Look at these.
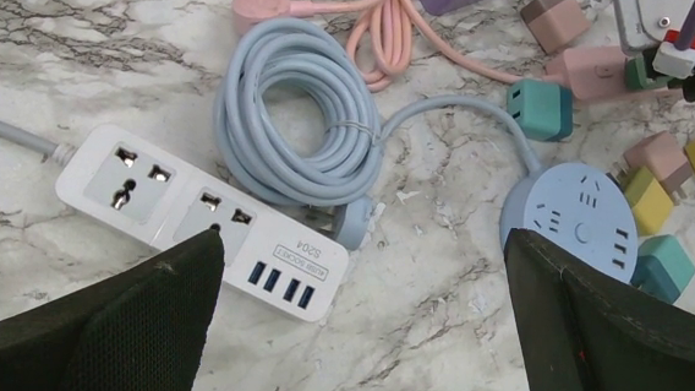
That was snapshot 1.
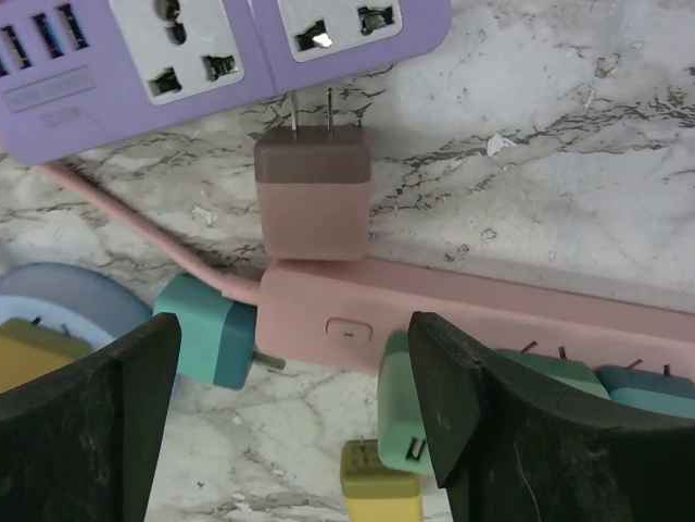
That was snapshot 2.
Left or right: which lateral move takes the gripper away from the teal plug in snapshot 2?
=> right
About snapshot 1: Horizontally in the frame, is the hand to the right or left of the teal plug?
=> left
